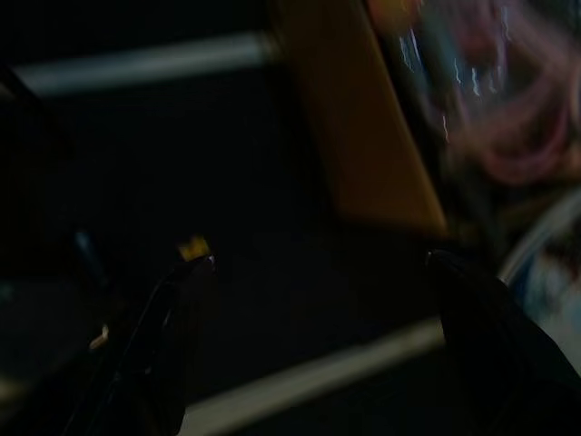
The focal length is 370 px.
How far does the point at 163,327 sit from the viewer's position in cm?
7.3
